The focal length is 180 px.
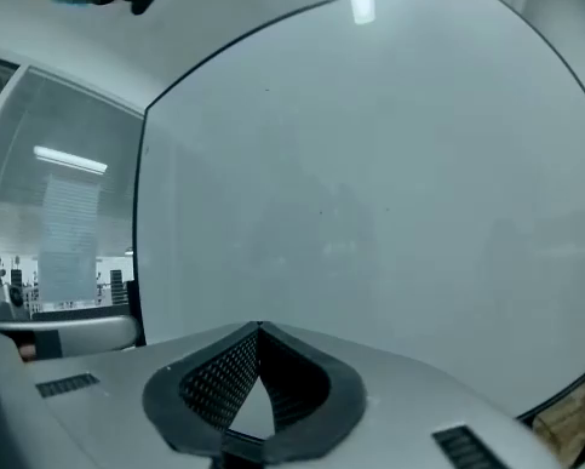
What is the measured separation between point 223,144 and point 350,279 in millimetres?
272

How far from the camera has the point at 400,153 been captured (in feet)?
0.629

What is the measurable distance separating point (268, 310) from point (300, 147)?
0.703 ft

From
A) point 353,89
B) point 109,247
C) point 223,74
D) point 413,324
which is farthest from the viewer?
point 109,247

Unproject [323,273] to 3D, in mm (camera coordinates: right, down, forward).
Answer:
(36, 43, 205)

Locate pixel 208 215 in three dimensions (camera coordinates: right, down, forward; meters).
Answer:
(-0.129, -0.031, 0.264)

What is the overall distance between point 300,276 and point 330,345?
0.286ft

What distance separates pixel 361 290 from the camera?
19.2 centimetres

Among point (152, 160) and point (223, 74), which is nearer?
point (223, 74)

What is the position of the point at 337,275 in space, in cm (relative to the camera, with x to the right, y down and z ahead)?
(5.0, 4.5, 20.1)

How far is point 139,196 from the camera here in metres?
0.344

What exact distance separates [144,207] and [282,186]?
337mm

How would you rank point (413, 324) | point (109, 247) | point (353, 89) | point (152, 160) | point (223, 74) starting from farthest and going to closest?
1. point (109, 247)
2. point (152, 160)
3. point (223, 74)
4. point (353, 89)
5. point (413, 324)

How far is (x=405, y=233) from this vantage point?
0.185 metres

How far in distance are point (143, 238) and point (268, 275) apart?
0.319m

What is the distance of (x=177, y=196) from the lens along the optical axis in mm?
294

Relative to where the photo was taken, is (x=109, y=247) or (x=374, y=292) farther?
(x=109, y=247)

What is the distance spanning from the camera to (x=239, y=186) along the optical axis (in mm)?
251

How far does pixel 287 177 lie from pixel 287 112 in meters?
0.104

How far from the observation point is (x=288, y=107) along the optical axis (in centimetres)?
23.9

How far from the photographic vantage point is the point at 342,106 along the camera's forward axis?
0.216 metres

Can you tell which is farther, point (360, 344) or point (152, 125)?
point (152, 125)

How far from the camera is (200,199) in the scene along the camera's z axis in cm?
27.3
